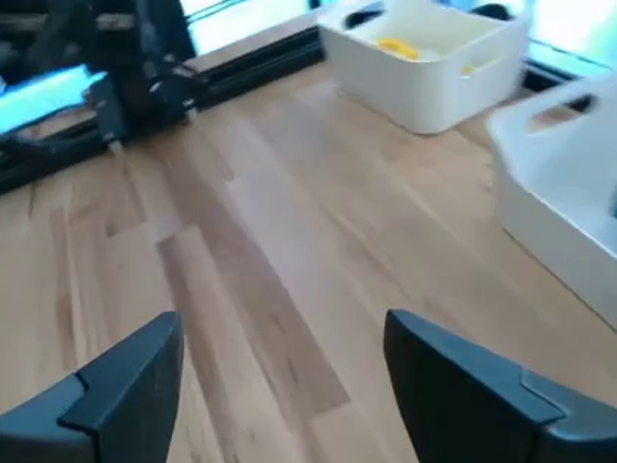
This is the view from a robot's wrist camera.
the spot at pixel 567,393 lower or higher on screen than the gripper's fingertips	lower
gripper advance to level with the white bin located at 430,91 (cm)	36.7
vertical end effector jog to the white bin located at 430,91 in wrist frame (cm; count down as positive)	-3.6
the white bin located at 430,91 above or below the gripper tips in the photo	above
